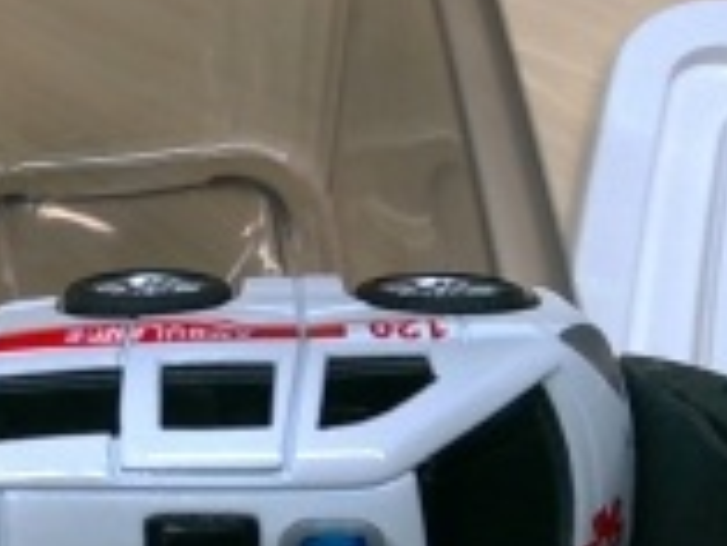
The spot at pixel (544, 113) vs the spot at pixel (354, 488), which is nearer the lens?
the spot at pixel (354, 488)
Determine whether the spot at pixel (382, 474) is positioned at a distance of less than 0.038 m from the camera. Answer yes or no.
no
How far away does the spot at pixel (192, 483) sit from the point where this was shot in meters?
approximately 0.072 m
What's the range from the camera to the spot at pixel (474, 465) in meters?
approximately 0.083 m
